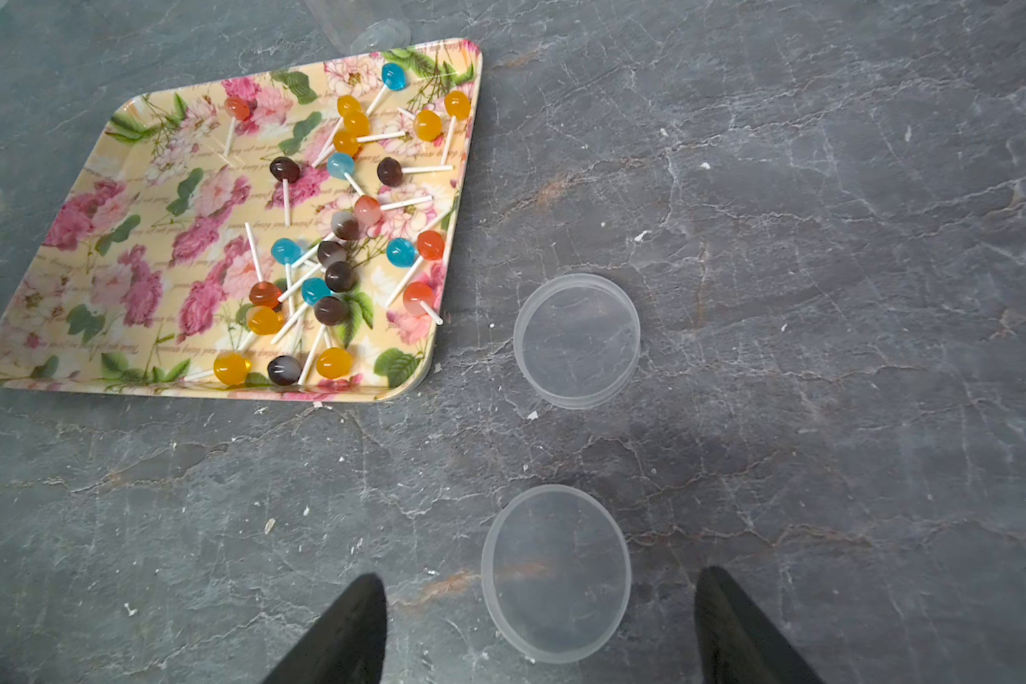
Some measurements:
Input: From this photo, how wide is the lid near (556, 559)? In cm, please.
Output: 5.6 cm
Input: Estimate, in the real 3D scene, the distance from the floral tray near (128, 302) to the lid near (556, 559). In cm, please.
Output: 29.8 cm
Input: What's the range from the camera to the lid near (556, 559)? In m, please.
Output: 0.172 m
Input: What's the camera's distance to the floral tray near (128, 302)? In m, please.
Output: 0.277 m
